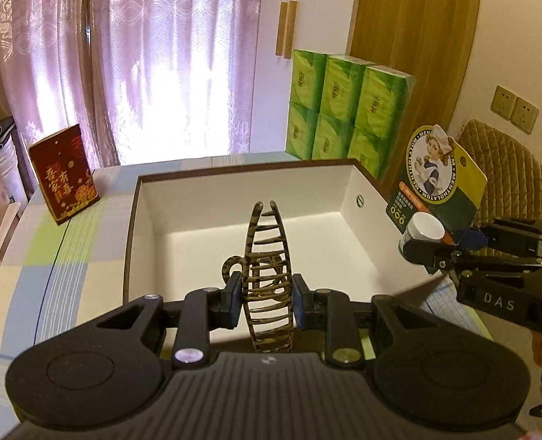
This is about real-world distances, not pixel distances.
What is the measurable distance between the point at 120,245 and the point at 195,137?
3.776ft

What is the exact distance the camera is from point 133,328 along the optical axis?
0.222ft

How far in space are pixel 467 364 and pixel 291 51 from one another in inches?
38.64

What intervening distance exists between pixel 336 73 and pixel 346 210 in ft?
0.888

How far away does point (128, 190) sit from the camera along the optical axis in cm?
48.9

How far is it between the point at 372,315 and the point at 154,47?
1406 mm

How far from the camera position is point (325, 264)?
1.327 feet

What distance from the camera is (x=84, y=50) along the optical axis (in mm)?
828

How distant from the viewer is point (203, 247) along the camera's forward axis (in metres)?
0.406

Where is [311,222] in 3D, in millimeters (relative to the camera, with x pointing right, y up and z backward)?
(72, -5, -471)

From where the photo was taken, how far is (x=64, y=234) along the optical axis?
37.9 centimetres

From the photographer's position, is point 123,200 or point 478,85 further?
point 478,85

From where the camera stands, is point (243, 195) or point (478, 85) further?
point (478, 85)

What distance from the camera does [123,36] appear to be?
904 mm

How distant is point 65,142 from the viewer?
331 mm

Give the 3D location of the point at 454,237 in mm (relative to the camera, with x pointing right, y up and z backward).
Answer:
(143, -14, -174)

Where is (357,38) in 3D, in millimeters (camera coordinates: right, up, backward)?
(202, 419, -496)

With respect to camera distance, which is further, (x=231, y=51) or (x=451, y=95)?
(x=231, y=51)

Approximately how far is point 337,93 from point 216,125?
1035mm

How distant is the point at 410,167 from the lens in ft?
0.670

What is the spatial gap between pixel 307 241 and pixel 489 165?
0.656 m

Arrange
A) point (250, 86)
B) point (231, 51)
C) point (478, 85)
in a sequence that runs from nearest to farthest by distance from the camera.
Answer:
1. point (478, 85)
2. point (231, 51)
3. point (250, 86)

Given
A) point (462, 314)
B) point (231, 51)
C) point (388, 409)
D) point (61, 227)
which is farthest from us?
point (231, 51)
